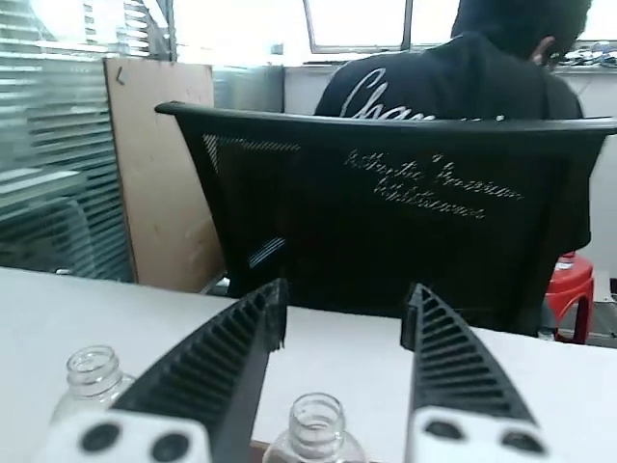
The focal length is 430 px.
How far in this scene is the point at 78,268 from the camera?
1.070 m

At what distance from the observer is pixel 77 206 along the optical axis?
3.422 feet

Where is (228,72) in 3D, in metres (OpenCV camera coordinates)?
(-0.311, -0.559, 1.533)

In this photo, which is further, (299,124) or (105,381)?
(299,124)

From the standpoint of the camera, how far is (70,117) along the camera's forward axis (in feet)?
3.296

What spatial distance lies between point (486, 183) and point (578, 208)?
9.8 cm

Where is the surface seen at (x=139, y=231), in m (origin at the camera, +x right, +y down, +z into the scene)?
(-0.443, 0.001, 1.090)

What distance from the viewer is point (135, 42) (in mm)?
1157

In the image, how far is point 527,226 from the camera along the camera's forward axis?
456 millimetres

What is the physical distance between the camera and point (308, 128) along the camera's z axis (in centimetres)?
43.6

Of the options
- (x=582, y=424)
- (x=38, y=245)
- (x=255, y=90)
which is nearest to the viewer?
(x=582, y=424)

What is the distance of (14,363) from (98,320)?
0.076 m

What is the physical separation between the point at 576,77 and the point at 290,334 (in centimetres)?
179.0

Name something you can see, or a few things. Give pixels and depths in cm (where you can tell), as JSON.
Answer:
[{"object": "brown board", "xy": [159, 174], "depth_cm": 114.1}, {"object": "black mesh office chair", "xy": [386, 222]}, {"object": "red stool", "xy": [571, 280], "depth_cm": 119.5}]

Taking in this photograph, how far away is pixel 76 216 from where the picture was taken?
3.432 ft

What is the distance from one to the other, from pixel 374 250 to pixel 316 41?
5.900 feet

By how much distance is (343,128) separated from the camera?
1.389ft

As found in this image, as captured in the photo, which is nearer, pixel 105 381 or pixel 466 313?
pixel 105 381
